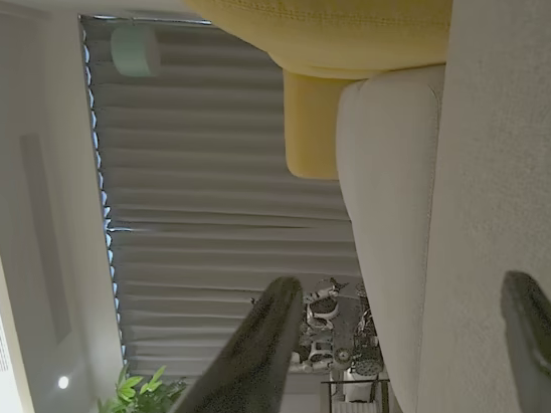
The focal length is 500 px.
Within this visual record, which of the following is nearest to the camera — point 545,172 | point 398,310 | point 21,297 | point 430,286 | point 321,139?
point 545,172

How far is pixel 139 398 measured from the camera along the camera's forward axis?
12.222 ft

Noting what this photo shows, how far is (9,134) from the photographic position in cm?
359.6

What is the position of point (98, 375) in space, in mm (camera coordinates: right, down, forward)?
(-1478, 1445, 4533)

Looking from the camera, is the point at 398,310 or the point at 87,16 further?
the point at 87,16

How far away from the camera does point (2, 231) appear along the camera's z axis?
3514mm

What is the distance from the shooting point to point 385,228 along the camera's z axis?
78.5 cm

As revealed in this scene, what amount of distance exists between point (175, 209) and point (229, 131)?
0.755 metres

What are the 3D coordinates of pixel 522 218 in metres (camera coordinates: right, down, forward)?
(0.115, 0.005, 0.217)

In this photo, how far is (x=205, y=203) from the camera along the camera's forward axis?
4.126 meters

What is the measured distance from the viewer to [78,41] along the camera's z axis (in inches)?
153.65

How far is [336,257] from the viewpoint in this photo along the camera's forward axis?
162.03 inches

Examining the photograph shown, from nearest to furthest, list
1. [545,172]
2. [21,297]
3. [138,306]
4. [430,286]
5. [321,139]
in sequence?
[545,172] → [430,286] → [321,139] → [21,297] → [138,306]

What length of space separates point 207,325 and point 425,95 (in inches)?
156.27

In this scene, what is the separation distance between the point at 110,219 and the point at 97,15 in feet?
4.792

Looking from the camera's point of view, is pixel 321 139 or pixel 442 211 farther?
pixel 321 139

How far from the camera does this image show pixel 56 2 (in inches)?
130.62

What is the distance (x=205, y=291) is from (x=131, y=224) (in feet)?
2.537

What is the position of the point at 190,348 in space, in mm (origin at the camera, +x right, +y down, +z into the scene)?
(-715, 1224, 4446)

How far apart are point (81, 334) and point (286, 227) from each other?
6.223ft

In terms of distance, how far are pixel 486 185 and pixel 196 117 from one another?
3.832 metres

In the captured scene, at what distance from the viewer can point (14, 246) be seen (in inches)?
143.99

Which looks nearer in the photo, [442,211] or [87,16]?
[442,211]
